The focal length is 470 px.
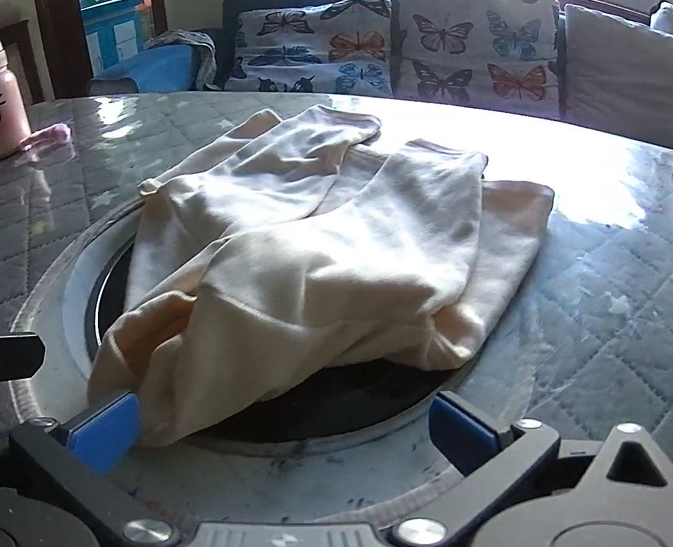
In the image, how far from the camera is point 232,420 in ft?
0.608

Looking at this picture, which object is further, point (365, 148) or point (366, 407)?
point (365, 148)

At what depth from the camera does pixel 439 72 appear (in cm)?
154.1

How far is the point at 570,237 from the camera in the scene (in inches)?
11.91

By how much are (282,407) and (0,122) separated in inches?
18.70

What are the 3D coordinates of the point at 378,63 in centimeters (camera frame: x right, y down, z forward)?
(16.7, -75.7, 156.3)

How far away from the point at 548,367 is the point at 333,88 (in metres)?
1.452

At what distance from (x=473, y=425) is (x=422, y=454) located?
0.079 metres

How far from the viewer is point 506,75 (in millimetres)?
1480

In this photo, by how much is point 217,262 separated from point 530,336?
16.1cm

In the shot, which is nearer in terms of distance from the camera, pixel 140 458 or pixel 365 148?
pixel 140 458

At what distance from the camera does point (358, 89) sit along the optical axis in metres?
1.481

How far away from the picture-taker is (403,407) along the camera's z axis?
19.3 centimetres

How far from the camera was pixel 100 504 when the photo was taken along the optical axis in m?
0.055

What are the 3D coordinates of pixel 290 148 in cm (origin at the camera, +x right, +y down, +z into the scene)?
(-3.4, -9.7, 35.0)

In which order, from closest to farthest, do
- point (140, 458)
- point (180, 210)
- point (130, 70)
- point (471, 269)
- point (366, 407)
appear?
point (140, 458)
point (366, 407)
point (471, 269)
point (180, 210)
point (130, 70)

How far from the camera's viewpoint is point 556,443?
77mm

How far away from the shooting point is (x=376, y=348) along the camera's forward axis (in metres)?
0.203

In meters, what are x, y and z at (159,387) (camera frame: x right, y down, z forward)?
(-0.070, 0.045, 0.172)

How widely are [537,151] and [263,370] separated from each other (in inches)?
14.57

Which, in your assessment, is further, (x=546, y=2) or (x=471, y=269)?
(x=546, y=2)

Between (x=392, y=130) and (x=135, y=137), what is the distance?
266mm

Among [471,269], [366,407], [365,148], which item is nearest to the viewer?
[366,407]
